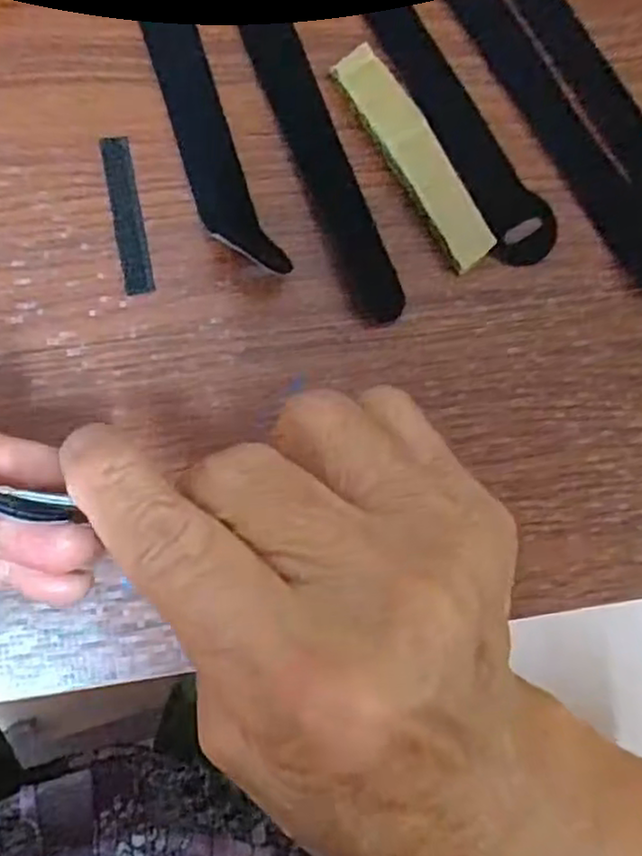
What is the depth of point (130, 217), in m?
0.236
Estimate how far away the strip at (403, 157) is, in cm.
25.2
